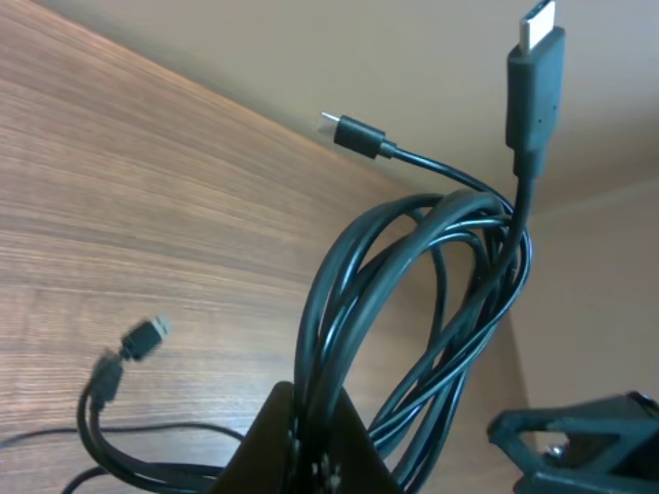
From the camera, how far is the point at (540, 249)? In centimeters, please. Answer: 101.4 centimeters.
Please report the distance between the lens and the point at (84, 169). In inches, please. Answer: 16.1 inches.
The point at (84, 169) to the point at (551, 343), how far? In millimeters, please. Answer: 935 millimeters.
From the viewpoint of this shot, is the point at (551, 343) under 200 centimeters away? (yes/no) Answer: Yes.
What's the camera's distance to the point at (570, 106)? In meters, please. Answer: 0.672 meters.
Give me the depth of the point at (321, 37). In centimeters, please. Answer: 51.4 centimeters.
